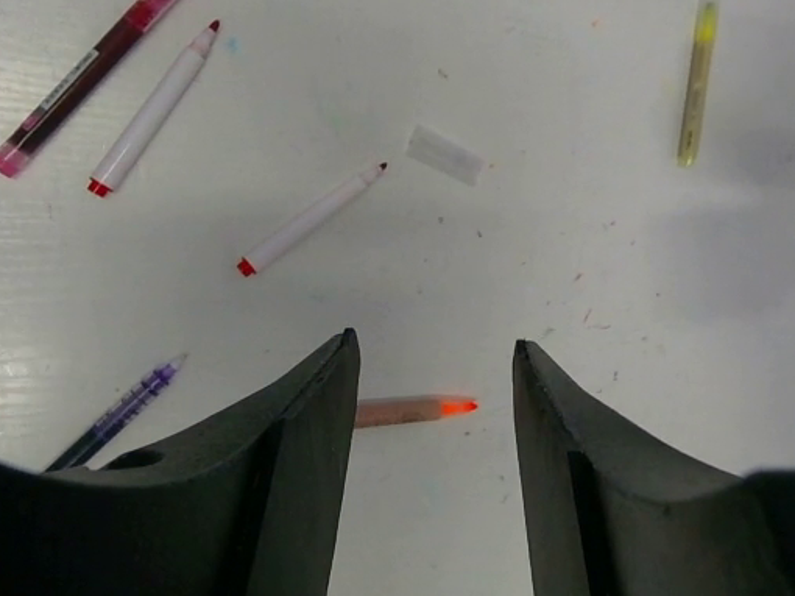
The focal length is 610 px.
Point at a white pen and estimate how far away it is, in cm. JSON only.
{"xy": [131, 142], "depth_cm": 25.0}
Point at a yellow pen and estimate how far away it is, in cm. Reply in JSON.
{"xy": [706, 17], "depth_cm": 40.0}
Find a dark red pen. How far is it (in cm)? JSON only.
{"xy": [17, 150], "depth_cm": 23.2}
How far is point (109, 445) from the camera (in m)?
0.27
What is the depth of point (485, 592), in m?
0.39
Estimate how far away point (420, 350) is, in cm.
33.5
